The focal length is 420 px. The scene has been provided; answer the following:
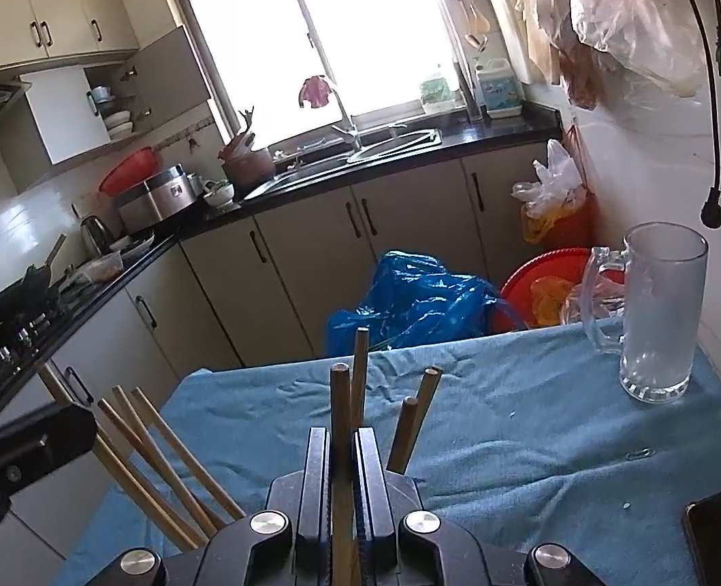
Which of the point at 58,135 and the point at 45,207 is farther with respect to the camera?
the point at 45,207

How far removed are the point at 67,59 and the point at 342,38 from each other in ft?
3.920

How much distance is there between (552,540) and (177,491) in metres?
0.259

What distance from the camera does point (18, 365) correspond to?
2.711ft

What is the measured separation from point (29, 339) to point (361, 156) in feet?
4.150

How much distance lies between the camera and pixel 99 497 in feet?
3.019

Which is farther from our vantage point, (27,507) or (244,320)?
(244,320)

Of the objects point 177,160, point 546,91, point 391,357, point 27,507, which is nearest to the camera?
point 391,357

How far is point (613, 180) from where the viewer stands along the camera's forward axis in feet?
2.675

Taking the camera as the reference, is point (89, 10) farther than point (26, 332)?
Yes

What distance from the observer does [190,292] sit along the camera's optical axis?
154.8cm

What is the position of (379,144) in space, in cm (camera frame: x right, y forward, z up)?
(8.0, 158.9, 59.0)

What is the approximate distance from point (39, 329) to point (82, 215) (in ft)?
2.729

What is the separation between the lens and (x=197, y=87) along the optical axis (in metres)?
1.730

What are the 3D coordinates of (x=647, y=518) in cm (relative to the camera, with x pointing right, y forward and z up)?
(22.2, 22.7, -16.2)

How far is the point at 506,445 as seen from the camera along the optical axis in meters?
0.342

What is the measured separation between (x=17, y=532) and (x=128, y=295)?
2.724ft

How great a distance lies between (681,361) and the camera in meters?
0.298

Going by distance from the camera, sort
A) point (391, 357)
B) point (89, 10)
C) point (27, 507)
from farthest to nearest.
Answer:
point (89, 10) → point (27, 507) → point (391, 357)

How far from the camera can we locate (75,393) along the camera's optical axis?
0.943 m

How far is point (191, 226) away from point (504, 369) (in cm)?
140.4

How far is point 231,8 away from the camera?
1.613m

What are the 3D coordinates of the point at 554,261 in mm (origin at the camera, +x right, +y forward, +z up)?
(400, 797, 72)
